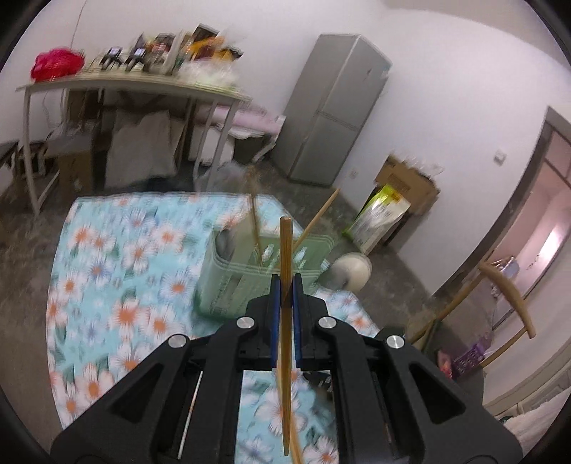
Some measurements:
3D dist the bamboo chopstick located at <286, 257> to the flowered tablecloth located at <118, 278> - 302 millimeters
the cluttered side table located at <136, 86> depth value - 579 millimeters
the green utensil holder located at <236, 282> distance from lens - 241 millimeters
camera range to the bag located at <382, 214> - 1524 millimeters
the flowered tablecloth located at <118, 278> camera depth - 257 millimeters
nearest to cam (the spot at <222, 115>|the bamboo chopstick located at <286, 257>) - the bamboo chopstick located at <286, 257>
